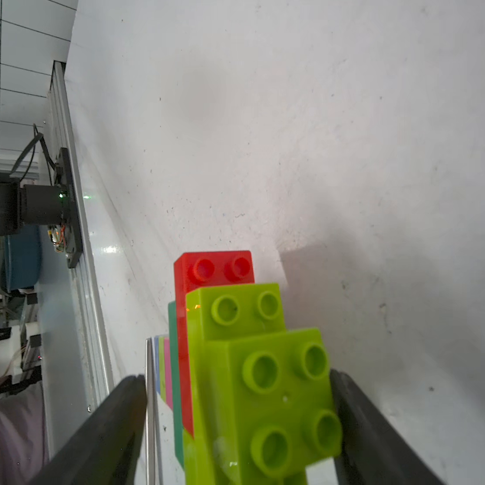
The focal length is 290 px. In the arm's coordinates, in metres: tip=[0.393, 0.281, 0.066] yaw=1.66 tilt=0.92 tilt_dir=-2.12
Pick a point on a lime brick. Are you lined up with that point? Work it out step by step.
Lime brick: pixel (279, 393)
Going straight down, the gripper lands at: (235, 390)
Offset right in the picture ~ 0.022 m
Offset up in the picture ~ 0.010 m
Picture right, in the arm's axes = (cos(yaw), sin(yaw)) = (cos(1.66), sin(1.66)) = (-0.089, 0.996)
Picture up, in the arm's axes = (-sin(yaw), cos(yaw)) = (-0.996, -0.089)
Move = offset right * picture right + offset up * picture up = 0.022 * (-0.089, 0.996) + 0.010 * (-0.996, -0.089) = (-0.012, 0.021) m
Goal = tip + move = (0.393, 0.281) + (-0.012, 0.021) = (0.381, 0.302) m
Distance to move = sqrt((-0.012)**2 + 0.021**2) = 0.024 m
Lined up (within 0.02 m)? 0.024 >= 0.02, so no
